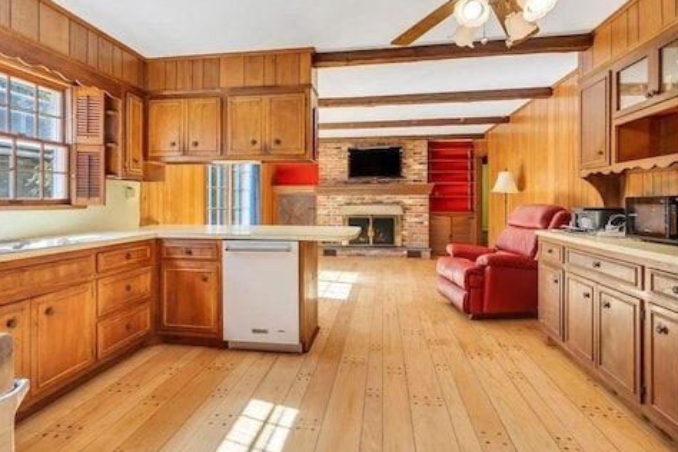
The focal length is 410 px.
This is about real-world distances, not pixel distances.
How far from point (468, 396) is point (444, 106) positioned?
4.34 m

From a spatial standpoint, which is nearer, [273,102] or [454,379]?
[454,379]

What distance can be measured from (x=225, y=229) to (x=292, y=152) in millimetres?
883

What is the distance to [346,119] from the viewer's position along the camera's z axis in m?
6.50

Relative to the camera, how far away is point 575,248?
282cm

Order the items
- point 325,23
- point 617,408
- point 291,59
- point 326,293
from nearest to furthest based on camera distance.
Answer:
point 617,408 → point 325,23 → point 291,59 → point 326,293

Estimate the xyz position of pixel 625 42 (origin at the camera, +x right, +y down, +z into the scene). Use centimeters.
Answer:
(194, -126, 279)

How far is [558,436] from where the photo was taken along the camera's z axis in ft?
6.94

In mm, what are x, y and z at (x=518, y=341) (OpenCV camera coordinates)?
(1452, 926, 3483)

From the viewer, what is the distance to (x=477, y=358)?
3102 mm

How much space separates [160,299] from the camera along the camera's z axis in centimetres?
326

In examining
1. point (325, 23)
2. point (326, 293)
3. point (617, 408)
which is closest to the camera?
point (617, 408)

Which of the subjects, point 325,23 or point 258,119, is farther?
point 258,119

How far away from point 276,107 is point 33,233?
2.05m

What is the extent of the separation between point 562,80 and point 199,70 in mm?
3809

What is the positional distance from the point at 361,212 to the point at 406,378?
5597 millimetres

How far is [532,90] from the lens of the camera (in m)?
4.80

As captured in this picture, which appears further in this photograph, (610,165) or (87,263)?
(610,165)

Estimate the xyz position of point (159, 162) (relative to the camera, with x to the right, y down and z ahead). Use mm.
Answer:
(-1724, -614, 3776)

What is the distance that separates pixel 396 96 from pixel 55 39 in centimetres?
358

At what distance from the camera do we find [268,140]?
353 centimetres

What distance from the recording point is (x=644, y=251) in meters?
2.12

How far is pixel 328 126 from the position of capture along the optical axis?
6.61 m
